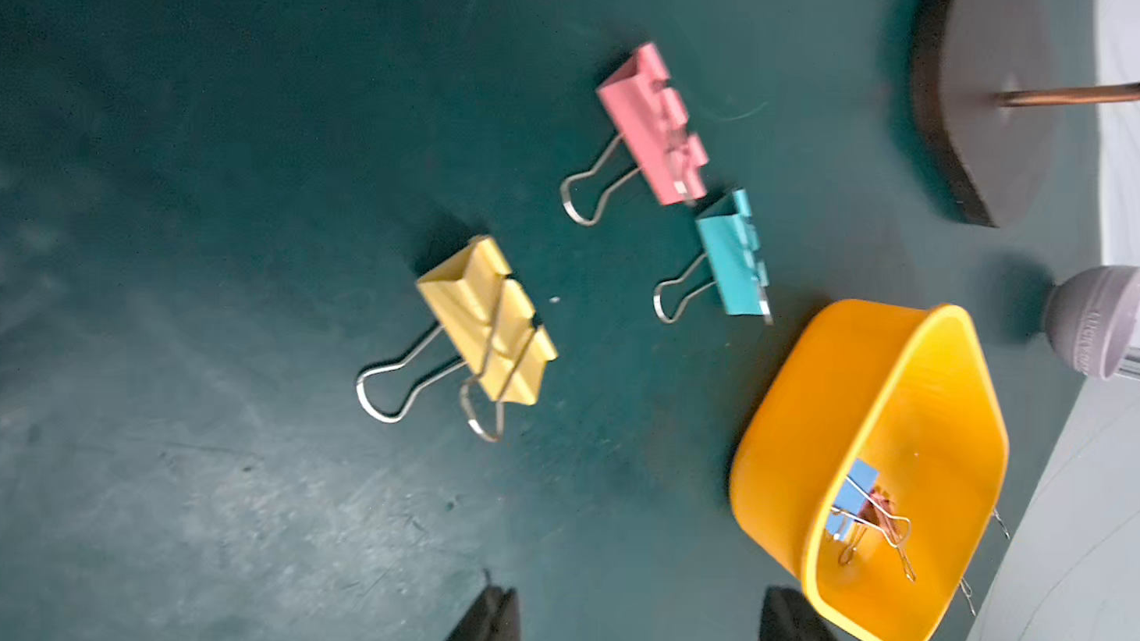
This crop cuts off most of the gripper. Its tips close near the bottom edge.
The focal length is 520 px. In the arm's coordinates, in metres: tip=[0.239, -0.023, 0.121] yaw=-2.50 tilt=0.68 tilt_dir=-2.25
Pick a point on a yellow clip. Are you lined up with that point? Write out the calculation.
Yellow clip: at (487, 318)
Going straight down, the gripper lands at: (441, 394)
Offset right in the image ≈ 0.014 m
Offset up in the image ≈ 0.026 m
Image right, in the arm's axes = (cos(yaw), sin(yaw)) = (cos(-2.50), sin(-2.50)) = (-0.801, -0.598)
Image up, in the arm's axes = (-sin(yaw), cos(yaw)) = (0.598, -0.801)
Move = offset right * image right + offset up * image up = 0.014 * (-0.801, -0.598) + 0.026 * (0.598, -0.801) = (0.004, -0.029) m
Goal = tip + move = (0.239, -0.023) + (0.004, -0.029) = (0.243, -0.052) m
Distance to move = sqrt(0.004^2 + (-0.029)^2) = 0.029 m
Lined up (within 0.02 m)? 0.029 >= 0.02, so no
